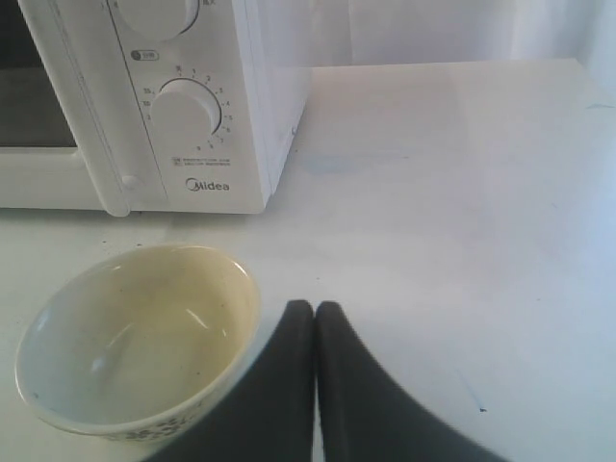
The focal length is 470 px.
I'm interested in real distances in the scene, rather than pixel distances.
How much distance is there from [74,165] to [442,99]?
0.44 metres

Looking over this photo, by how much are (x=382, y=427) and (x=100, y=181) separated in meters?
0.35

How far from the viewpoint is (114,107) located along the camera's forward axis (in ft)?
1.08

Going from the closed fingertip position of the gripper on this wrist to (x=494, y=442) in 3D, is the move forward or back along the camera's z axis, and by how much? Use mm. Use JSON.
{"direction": "forward", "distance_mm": 127}

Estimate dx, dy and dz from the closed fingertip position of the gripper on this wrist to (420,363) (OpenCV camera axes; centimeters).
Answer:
(6.9, 6.1, 16.8)

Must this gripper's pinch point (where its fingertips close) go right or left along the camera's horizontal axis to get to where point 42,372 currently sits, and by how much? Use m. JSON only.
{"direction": "left", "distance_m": 0.134}

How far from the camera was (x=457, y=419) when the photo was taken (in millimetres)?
259

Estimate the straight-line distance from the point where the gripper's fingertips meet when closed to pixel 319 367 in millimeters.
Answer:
29

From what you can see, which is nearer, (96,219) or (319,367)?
(319,367)

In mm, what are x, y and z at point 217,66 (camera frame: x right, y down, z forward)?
(-58, -92, 305)

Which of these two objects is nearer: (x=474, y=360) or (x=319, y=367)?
(x=319, y=367)

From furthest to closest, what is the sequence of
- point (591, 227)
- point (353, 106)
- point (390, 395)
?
point (353, 106), point (591, 227), point (390, 395)

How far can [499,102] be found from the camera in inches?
23.41

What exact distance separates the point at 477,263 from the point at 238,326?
0.609 feet

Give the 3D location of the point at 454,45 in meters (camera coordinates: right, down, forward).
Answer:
(0.226, -0.252, 0.732)

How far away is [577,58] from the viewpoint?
2.363 feet

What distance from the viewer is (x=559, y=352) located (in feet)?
0.95

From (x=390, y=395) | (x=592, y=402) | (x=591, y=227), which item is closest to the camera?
(x=390, y=395)

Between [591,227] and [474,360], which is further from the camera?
[591,227]

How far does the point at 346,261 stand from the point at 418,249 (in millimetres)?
58

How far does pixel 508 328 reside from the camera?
30.7 centimetres

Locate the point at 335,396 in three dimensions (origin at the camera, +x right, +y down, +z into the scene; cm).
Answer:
(0.5, 3.0, 7.6)

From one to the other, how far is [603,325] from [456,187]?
176 millimetres

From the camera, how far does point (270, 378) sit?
8.0cm

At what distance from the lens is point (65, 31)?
295 millimetres

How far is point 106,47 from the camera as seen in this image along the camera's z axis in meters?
0.30

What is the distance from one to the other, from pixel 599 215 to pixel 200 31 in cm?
34.6
